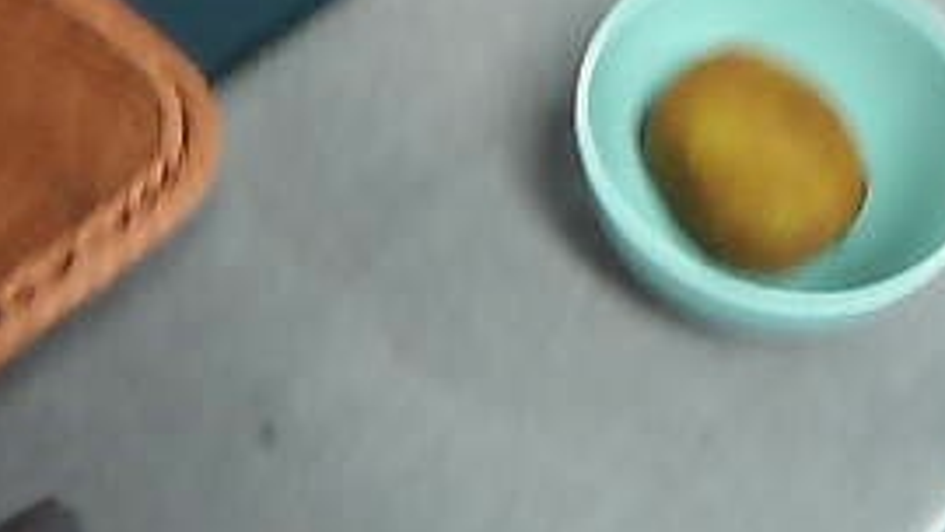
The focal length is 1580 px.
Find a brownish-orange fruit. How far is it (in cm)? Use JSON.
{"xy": [757, 162], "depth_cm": 45.7}
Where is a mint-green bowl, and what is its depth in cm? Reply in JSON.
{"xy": [834, 15], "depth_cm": 49.5}
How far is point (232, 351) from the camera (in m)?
0.448
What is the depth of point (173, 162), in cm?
40.8
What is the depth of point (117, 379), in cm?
43.9
